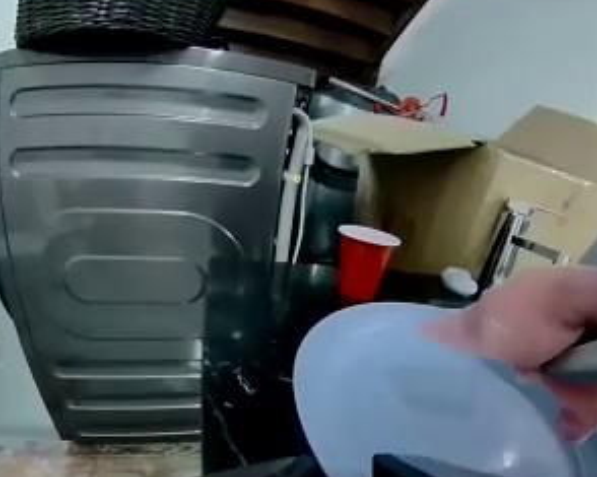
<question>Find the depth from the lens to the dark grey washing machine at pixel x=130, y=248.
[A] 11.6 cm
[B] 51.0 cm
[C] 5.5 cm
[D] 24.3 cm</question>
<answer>B</answer>
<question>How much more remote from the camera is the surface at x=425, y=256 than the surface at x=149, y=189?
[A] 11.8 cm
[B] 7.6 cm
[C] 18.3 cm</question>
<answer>A</answer>
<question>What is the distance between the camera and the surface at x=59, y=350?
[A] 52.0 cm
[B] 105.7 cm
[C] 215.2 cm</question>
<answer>A</answer>
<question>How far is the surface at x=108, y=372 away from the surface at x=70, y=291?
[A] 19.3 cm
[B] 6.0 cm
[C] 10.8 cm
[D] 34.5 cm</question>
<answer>A</answer>
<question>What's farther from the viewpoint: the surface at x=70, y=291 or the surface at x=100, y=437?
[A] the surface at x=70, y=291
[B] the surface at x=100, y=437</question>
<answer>B</answer>
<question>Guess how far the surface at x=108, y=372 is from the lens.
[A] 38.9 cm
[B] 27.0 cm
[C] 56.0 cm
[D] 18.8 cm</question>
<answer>C</answer>
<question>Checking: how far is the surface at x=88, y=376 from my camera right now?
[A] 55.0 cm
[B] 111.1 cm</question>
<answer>A</answer>
